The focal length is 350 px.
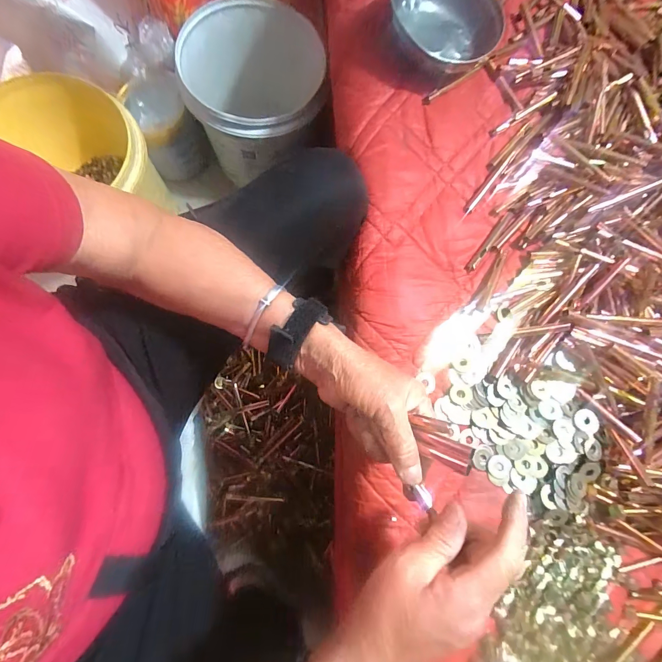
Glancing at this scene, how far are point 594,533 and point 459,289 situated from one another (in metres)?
0.277

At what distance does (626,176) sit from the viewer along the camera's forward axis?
388mm

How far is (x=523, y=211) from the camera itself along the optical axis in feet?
1.320

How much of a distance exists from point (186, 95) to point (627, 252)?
2.402 feet

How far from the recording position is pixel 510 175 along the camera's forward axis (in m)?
0.408

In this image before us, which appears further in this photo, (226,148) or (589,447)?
(226,148)

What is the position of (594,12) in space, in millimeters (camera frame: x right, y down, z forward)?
(358, -436, 449)

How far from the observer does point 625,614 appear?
36.4 centimetres

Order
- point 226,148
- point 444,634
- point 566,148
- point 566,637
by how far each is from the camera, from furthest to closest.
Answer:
point 226,148 → point 566,148 → point 566,637 → point 444,634

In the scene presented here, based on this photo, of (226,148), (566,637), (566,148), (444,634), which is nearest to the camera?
(444,634)

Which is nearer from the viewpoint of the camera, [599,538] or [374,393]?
[374,393]

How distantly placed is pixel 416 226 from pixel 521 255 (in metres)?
0.129

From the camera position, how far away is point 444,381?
370 mm

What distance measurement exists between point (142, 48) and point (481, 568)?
98.9 cm

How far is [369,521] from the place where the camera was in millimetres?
354

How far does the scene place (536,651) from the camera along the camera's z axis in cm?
34.4

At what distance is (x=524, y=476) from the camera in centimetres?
36.3

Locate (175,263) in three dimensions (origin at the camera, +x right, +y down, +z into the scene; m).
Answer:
(-0.128, -0.057, 0.290)

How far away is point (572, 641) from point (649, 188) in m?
0.475

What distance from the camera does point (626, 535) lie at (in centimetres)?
37.5

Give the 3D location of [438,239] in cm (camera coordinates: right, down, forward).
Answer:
(12.4, -10.7, 39.8)

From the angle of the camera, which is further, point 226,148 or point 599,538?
point 226,148

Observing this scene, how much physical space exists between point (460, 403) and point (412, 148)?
0.970 ft
